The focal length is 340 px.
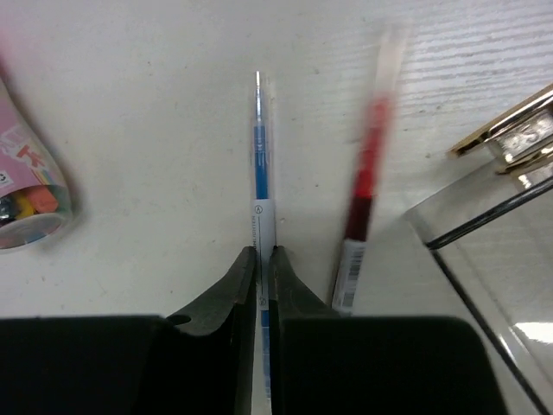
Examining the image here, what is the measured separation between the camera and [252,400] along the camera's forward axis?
0.308 ft

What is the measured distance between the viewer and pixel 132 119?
0.548ft

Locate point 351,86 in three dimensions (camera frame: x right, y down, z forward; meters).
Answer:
(0.029, -0.049, 0.136)

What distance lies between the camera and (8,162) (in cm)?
14.7

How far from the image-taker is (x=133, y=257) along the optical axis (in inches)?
6.94

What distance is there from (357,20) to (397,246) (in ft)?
0.30

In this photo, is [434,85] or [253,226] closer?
[434,85]

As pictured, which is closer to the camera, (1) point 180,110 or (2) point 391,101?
(2) point 391,101

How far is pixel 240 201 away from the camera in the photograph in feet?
0.51

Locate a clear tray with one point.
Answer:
(484, 295)

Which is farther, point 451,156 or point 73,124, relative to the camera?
point 73,124

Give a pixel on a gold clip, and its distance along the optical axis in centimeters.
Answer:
[510,134], 8.9 centimeters

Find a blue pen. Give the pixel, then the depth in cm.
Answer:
[261, 165], 14.9 cm

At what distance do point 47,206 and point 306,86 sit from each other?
0.13 meters

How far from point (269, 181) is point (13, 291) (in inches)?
6.97

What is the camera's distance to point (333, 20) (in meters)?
0.14

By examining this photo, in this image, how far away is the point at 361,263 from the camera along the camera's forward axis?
142mm

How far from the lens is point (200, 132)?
0.517 ft

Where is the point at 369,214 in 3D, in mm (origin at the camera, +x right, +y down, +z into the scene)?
(37, 2, 140)

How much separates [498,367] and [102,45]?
227 millimetres

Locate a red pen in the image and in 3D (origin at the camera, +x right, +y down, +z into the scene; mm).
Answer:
(363, 194), at (35, -6, 140)
